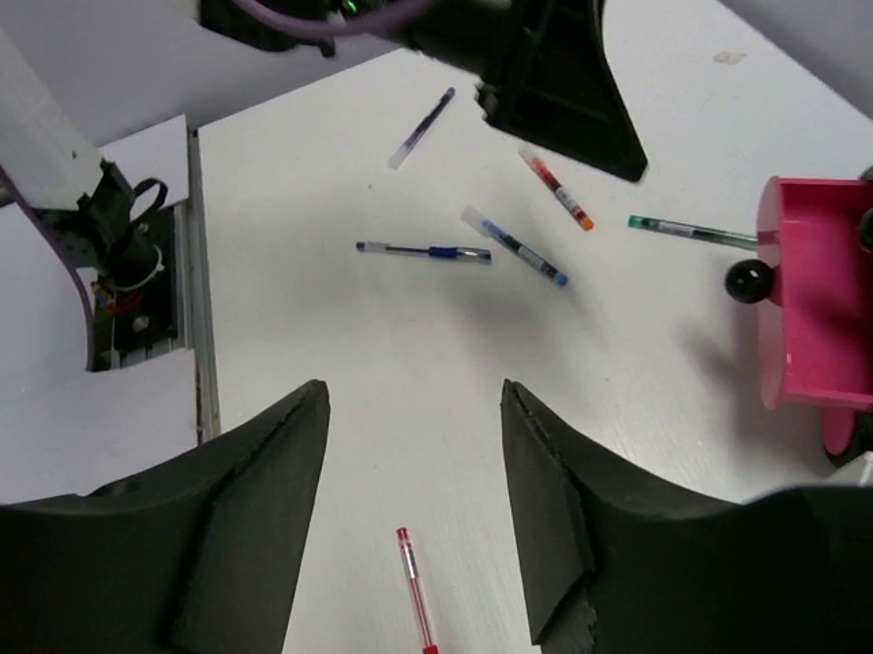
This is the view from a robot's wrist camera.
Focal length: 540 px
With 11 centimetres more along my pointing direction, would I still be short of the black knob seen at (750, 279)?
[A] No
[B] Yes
[B] Yes
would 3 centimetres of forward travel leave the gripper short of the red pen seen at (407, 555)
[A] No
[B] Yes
[B] Yes
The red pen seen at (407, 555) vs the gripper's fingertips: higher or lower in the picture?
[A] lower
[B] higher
[A] lower
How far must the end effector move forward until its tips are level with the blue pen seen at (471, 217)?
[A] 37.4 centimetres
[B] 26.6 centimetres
[A] 37.4 centimetres
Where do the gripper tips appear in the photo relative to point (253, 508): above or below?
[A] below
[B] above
[B] above
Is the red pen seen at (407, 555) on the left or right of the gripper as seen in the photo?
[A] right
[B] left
[B] left
